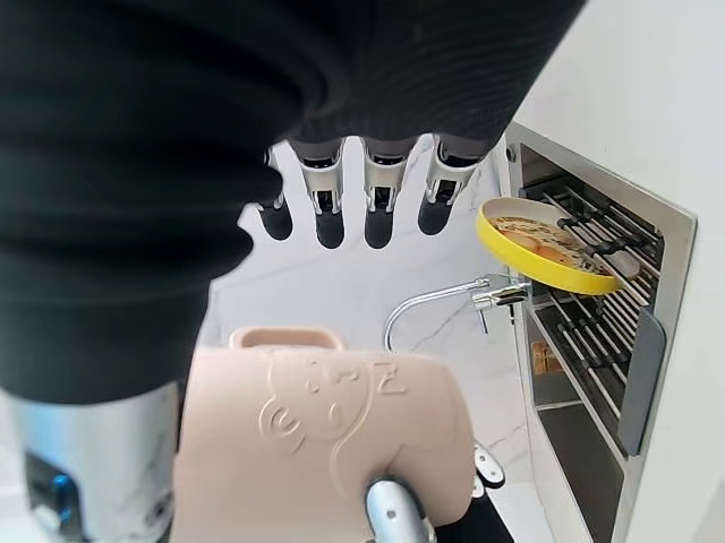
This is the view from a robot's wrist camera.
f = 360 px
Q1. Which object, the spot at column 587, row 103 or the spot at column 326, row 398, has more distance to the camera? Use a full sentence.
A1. In terms of distance to the camera, between the spot at column 587, row 103 and the spot at column 326, row 398 the larger belongs to the spot at column 587, row 103.

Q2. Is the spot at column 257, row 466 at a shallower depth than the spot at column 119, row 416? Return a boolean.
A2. false

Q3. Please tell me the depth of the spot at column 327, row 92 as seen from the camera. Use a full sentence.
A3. Looking through the camera, the spot at column 327, row 92 is about 6.5 cm away.

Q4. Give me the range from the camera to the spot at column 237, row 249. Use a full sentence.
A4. Judging by eye, the spot at column 237, row 249 is 6.8 cm from the camera.

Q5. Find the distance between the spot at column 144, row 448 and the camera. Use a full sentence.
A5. From the viewpoint of this photo, the spot at column 144, row 448 is 6.7 cm away.

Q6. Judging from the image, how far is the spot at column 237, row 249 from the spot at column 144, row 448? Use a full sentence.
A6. The spot at column 237, row 249 and the spot at column 144, row 448 sit about 4.1 cm from each other.

